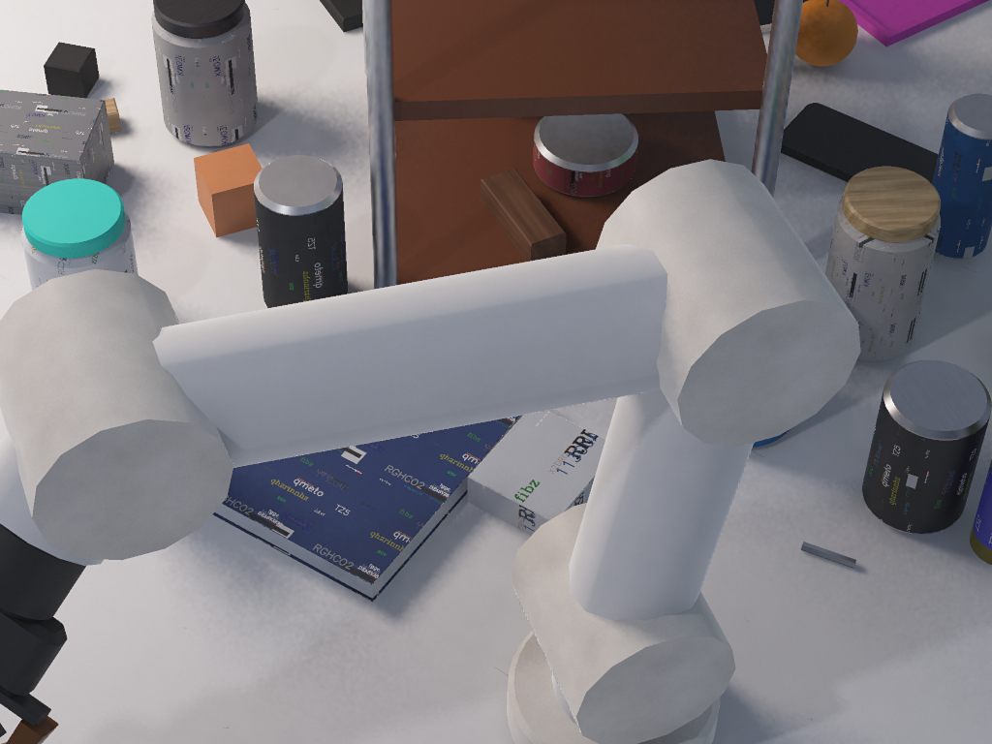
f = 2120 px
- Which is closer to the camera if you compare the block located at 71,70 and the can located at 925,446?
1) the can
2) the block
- 1) the can
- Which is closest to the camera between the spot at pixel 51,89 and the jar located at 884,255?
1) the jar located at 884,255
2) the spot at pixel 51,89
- 1) the jar located at 884,255
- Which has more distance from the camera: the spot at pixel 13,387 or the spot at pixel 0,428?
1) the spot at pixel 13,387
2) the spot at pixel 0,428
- 2) the spot at pixel 0,428
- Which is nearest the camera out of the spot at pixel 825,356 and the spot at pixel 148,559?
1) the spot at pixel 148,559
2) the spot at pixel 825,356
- 2) the spot at pixel 825,356
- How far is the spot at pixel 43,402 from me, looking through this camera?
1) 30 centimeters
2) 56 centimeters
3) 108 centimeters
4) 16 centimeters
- 3) 108 centimeters
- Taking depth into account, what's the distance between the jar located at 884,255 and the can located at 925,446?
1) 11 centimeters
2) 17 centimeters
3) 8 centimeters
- 2) 17 centimeters
